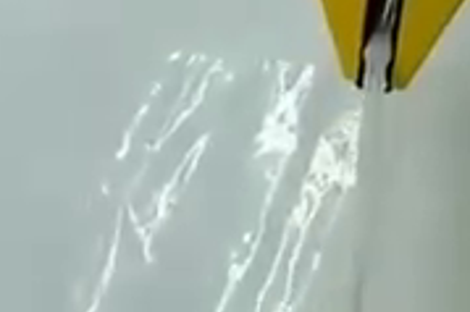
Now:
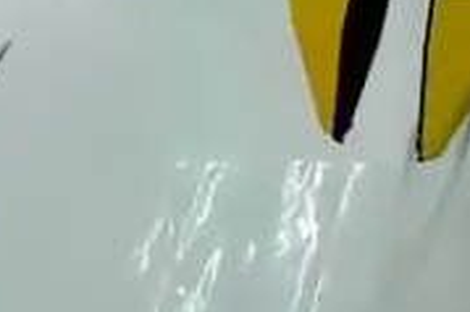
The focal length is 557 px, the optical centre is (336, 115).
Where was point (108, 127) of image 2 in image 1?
[60, 70]
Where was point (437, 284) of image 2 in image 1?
[408, 209]
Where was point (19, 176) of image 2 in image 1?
out of view
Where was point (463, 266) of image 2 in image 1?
[434, 190]
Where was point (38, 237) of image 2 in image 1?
out of view
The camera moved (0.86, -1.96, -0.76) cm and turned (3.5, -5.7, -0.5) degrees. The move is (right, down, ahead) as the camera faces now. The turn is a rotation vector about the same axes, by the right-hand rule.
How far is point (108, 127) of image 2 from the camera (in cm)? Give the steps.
In image 1: (60, 70)
Lens distortion: too large to triangulate
Estimated depth ≈ 38.2 cm
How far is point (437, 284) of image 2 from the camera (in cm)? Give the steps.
In image 1: (408, 209)
Lens distortion: too large to triangulate
Estimated depth ≈ 22.8 cm
